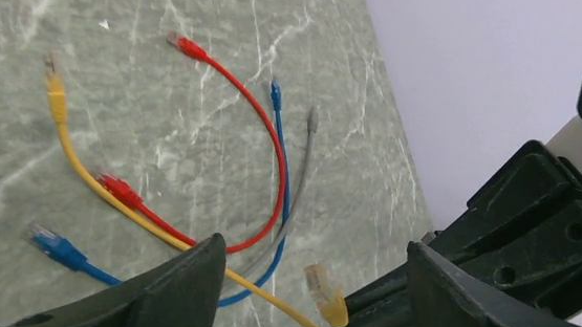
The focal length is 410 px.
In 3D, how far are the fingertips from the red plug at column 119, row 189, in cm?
24.1 centimetres.
